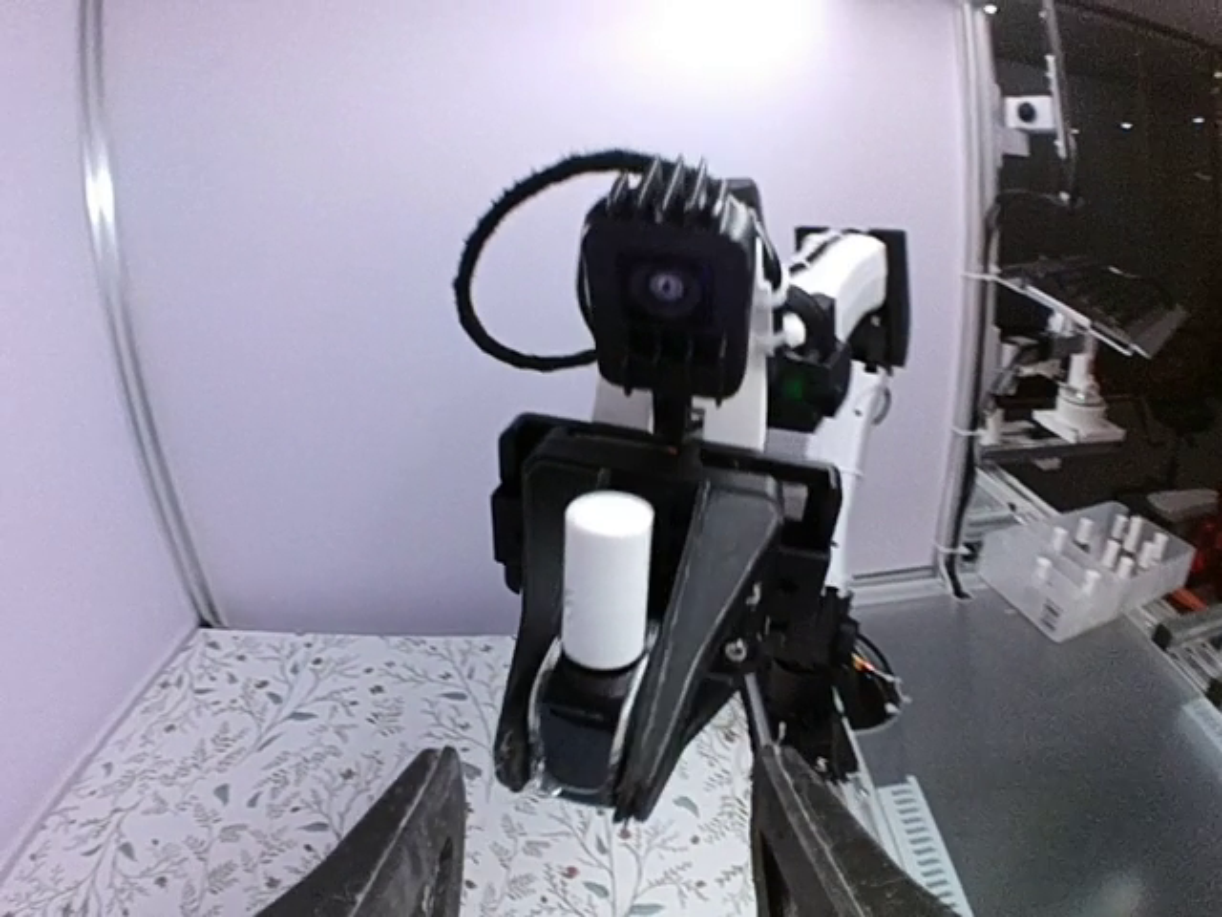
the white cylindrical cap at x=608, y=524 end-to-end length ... 3 centimeters
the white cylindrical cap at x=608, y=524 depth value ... 11 centimeters
